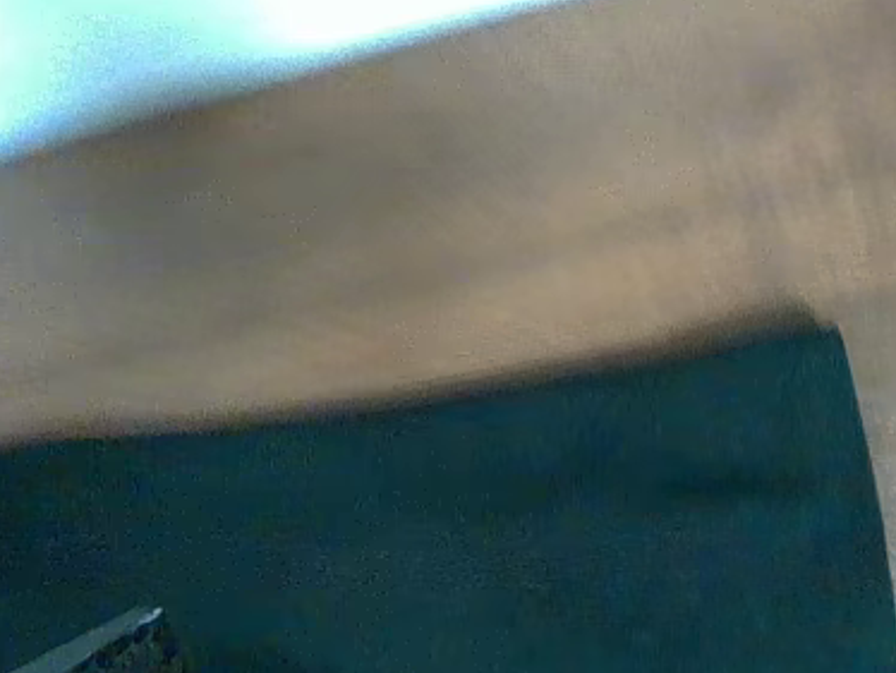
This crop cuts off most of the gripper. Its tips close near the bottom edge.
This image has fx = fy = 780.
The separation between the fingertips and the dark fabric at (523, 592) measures 16.7 cm.
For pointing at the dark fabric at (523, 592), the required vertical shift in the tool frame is down.
